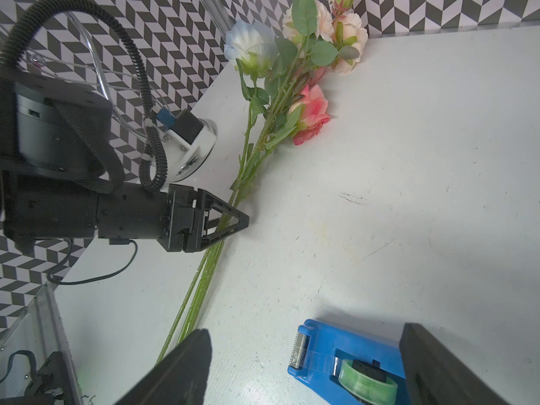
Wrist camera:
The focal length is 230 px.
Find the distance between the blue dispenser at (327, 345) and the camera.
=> Roughly 21.2 cm.
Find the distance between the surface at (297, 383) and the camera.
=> Roughly 22.0 cm.
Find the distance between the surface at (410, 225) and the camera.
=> Roughly 23.1 cm.
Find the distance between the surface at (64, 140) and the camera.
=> Roughly 16.4 cm.
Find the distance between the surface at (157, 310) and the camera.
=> Roughly 33.8 cm.
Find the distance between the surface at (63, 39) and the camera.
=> Roughly 47.9 cm.
